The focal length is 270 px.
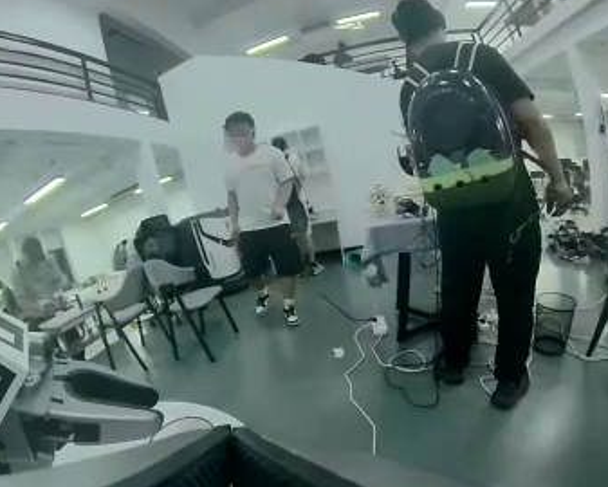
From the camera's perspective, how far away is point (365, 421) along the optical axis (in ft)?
4.04

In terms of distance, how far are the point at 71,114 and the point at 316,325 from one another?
392.2 cm

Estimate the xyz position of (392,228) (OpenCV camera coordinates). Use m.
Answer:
(0.489, -0.090, 1.563)

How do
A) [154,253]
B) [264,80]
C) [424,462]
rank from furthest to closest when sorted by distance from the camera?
[264,80] > [154,253] > [424,462]

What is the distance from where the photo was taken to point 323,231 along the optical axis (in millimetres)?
4525

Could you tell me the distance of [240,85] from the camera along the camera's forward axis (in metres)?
4.35

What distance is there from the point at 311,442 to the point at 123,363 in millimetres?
2144

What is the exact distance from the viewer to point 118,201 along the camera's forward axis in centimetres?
657.6

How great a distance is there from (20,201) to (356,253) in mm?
6551

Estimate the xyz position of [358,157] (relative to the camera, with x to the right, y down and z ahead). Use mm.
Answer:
(874, -1352, 4459)

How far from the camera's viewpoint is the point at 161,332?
278.9 centimetres

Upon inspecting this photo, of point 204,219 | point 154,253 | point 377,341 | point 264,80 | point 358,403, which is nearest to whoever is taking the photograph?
point 358,403

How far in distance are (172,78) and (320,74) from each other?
8.638 ft

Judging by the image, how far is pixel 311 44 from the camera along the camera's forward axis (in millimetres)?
8807

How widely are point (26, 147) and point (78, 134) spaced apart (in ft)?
2.89

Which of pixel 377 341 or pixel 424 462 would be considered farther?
pixel 377 341

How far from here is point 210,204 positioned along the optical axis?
473.4 cm

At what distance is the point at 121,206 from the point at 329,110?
5948mm

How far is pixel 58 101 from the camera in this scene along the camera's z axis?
2440 mm

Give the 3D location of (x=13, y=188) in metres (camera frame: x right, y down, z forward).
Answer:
(-4.989, -1.278, 3.172)

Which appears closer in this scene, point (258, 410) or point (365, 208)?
point (258, 410)

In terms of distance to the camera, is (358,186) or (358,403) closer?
(358,403)

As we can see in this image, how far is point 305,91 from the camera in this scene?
170.73 inches
